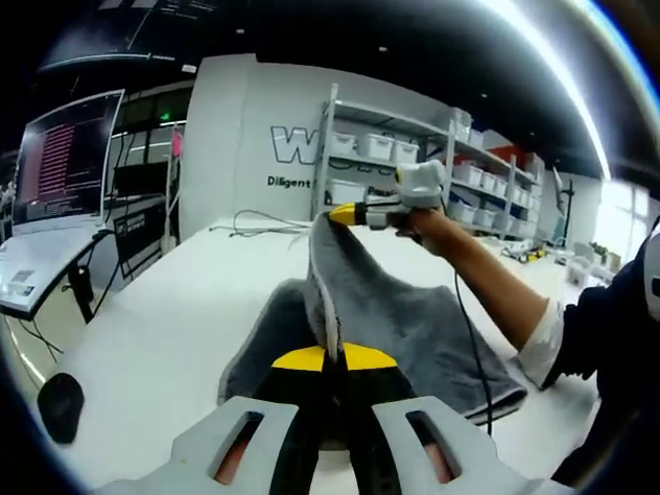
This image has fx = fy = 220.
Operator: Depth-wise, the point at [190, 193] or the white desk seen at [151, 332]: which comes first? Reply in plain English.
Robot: The white desk seen at [151, 332], by the look of it.
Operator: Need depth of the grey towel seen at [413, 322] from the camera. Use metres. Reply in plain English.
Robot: I'd say 0.32 meters.
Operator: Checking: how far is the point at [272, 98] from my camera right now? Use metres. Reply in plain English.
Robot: 2.26 meters from the camera.
